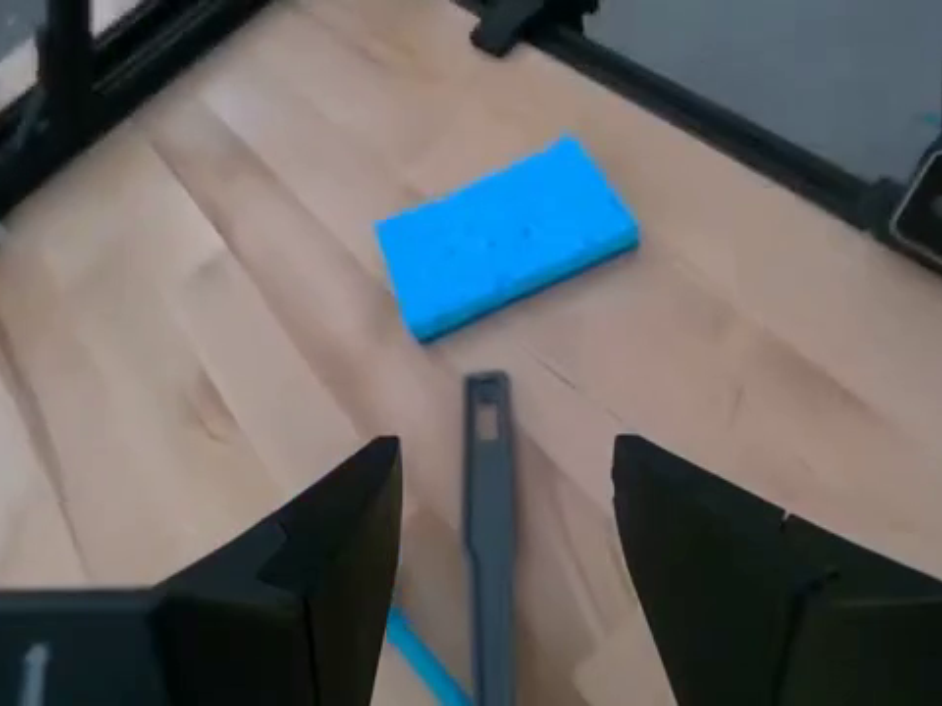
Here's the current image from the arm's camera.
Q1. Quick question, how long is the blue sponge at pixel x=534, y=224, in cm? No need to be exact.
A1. 10

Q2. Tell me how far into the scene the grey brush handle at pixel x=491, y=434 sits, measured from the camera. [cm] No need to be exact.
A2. 25

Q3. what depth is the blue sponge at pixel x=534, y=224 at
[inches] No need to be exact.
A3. 11

